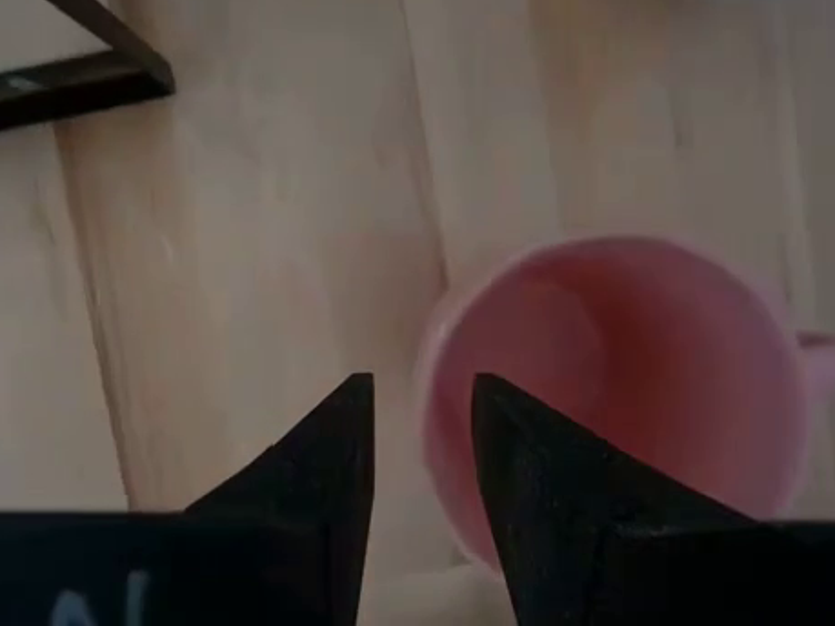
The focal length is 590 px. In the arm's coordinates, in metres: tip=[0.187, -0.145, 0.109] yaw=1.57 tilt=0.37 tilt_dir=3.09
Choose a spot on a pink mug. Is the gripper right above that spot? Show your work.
Pink mug: at (615, 323)
Going straight down, the gripper lands at: (401, 360)
Error right in the picture ≈ 0.076 m
Error up in the picture ≈ 0.014 m
Picture right, in the arm's axes = (cos(yaw), sin(yaw)) = (cos(1.57), sin(1.57)) = (0.001, 1.000)
Picture up, in the arm's axes = (-sin(yaw), cos(yaw)) = (-1.000, 0.001)
Move = error right × picture right + error up × picture up = 0.076 × (0.001, 1.000) + 0.014 × (-1.000, 0.001) = (-0.014, 0.076) m
Target = tip + move = (0.187, -0.145) + (-0.014, 0.076) = (0.173, -0.069) m
Length of the move = √((-0.014)² + 0.076²) = 0.077 m
Lined up (within 0.02 m)? 0.077 ≥ 0.02, so no
